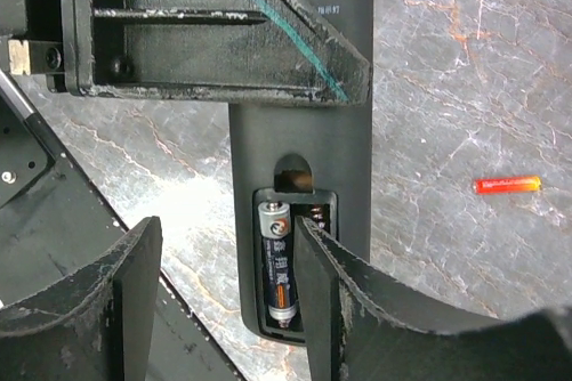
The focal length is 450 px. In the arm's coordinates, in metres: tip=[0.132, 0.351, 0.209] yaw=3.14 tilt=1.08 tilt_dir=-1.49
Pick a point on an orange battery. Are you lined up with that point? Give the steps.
Orange battery: at (516, 184)
Spot straight below the gripper: (227, 228)
Offset right in the picture ≈ 0.181 m
Offset up in the picture ≈ 0.038 m
Picture right, in the arm's axes = (cos(yaw), sin(yaw)) = (cos(3.14), sin(3.14)) = (-1.000, 0.002)
Picture up, in the arm's axes = (-sin(yaw), cos(yaw)) = (-0.002, -1.000)
Move = offset right * picture right + offset up * picture up = 0.181 * (-1.000, 0.002) + 0.038 * (-0.002, -1.000) = (-0.181, -0.038) m
Target = tip + move = (0.132, 0.351) + (-0.181, -0.038) = (-0.049, 0.313) m
Length of the move = sqrt((-0.181)^2 + (-0.038)^2) = 0.185 m
Lined up (within 0.02 m)? 0.185 >= 0.02, so no
